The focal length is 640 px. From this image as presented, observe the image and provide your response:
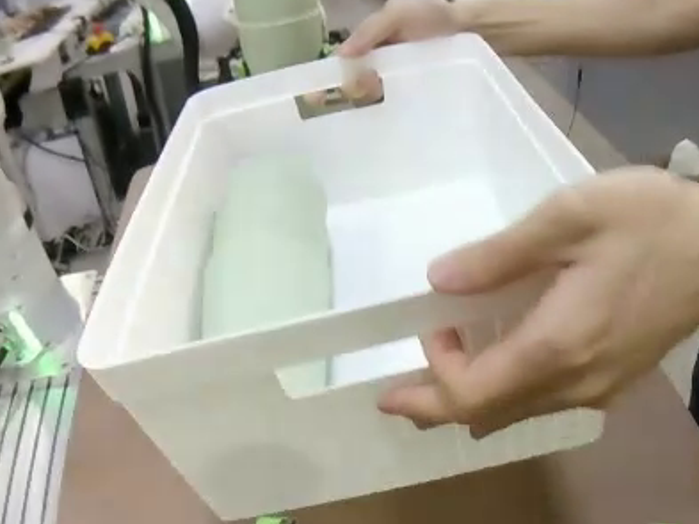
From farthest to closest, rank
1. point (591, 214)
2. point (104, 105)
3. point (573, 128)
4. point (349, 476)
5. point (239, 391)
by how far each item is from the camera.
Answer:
1. point (573, 128)
2. point (104, 105)
3. point (349, 476)
4. point (239, 391)
5. point (591, 214)

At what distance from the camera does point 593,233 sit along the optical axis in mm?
218

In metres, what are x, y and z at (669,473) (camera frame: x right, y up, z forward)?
(0.280, -0.181, 0.487)

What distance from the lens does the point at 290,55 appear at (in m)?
0.619

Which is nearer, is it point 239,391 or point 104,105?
point 239,391

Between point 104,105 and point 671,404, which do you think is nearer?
point 671,404

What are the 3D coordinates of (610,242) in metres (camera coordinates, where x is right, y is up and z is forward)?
(0.093, 0.009, 0.216)

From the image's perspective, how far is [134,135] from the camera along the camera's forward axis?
2718 mm

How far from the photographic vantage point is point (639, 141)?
9.604ft

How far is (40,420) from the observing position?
800mm

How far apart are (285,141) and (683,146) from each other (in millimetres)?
2196

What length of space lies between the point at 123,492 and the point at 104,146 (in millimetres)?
2162

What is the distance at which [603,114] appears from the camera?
3.199 metres

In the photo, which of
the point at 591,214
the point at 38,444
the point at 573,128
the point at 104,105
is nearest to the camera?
the point at 591,214

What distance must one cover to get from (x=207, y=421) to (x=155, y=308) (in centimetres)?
10.0

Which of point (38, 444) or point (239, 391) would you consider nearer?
point (239, 391)

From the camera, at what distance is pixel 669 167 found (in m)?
2.249

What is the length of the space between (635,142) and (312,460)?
119.44 inches

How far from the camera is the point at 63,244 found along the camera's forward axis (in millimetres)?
2436

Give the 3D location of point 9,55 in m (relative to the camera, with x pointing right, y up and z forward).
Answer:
(-1.322, 0.831, 2.168)

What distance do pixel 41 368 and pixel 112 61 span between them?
1601mm

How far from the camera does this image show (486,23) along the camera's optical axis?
57.5 cm

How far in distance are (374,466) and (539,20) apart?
1.483 ft
